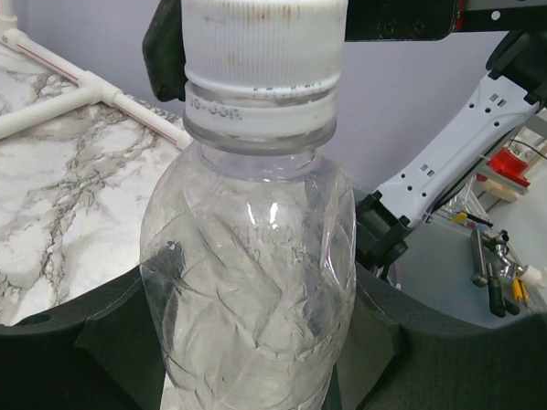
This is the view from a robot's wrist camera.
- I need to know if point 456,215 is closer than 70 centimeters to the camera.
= no
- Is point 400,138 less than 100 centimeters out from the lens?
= yes
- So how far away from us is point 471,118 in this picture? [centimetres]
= 41.5
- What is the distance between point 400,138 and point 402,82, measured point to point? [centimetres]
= 11.9
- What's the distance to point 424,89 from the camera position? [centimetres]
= 67.2
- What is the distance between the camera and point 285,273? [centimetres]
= 7.7
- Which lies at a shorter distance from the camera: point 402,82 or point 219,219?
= point 219,219
